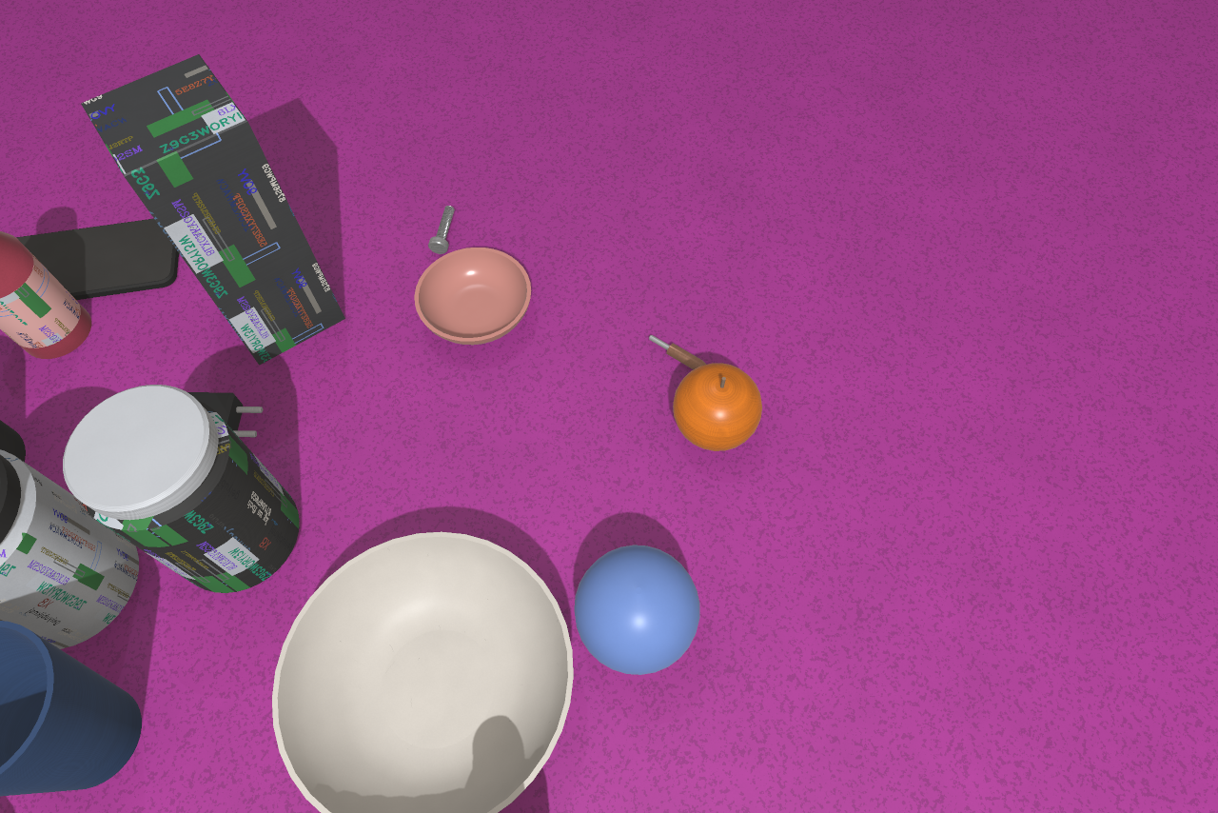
Tell me how far into the scene the bowl at pixel <473, 295> sits, measured from the camera.

approximately 24.8 inches

Along the viewing direction, how far away is the box at pixel <217, 203>?

approximately 19.0 inches

As seen in the photo, which lies farther from the camera: the jar at pixel <181, 487> or the bolt at pixel <442, 233>?

the bolt

which is nearer, pixel <704, 775> or pixel <377, 302>

pixel <704, 775>

Would you say pixel <231, 527> or pixel <694, 379> is farther from the camera?

pixel <694, 379>

i need the depth for pixel <987, 526>

approximately 21.3 inches

